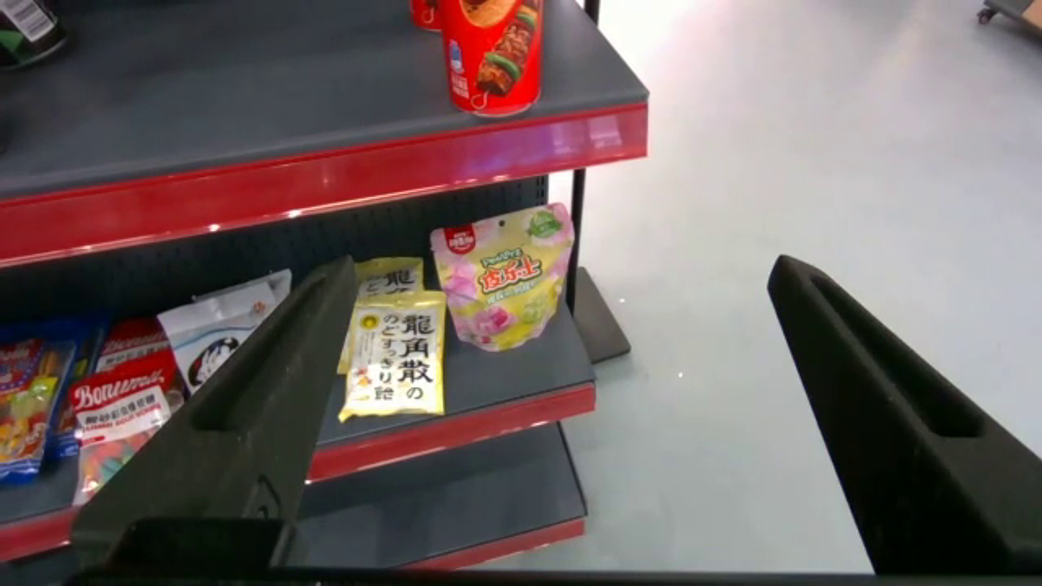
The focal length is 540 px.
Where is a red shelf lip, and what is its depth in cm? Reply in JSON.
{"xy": [135, 212], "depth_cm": 35.1}
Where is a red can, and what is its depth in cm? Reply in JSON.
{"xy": [490, 26], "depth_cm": 33.9}
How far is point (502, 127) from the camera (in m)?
0.388
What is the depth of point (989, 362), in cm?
146.4
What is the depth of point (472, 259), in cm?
66.2
